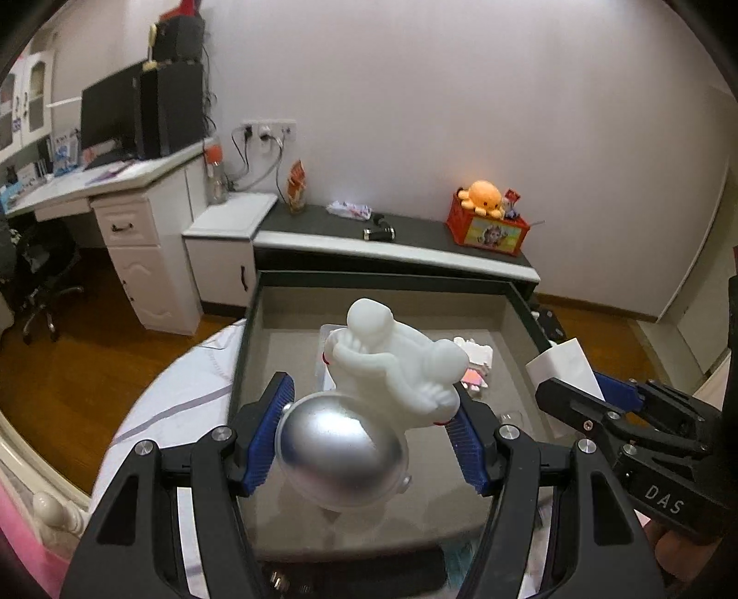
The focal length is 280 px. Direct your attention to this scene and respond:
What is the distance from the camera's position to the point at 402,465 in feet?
0.282

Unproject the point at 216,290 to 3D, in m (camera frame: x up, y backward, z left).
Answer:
(0.057, -1.118, 0.633)

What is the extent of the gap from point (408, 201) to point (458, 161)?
30.5 cm

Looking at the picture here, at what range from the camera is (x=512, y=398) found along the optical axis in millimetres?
250

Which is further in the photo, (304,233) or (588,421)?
(304,233)

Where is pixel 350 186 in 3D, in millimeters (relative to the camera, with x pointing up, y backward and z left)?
(528, -1206, 54)

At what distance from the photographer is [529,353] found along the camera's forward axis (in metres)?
0.264

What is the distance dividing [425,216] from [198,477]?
1373 millimetres

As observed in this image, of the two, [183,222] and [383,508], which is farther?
[183,222]

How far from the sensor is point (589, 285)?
5.069 ft

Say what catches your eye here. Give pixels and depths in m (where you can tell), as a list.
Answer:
- silver helmet (369, 414): 0.091 m
- low cabinet (396, 249): 1.042 m
- desk (115, 184)
- open dark-rimmed box (387, 280): 0.285 m

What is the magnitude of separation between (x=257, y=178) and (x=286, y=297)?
1.119 metres

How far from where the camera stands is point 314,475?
0.256ft

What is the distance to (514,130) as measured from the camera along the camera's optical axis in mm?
980

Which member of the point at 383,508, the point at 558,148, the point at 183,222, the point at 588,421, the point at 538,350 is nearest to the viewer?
the point at 588,421

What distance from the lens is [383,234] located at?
1.057m

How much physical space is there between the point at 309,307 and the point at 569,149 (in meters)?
1.514

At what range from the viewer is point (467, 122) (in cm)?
98.4
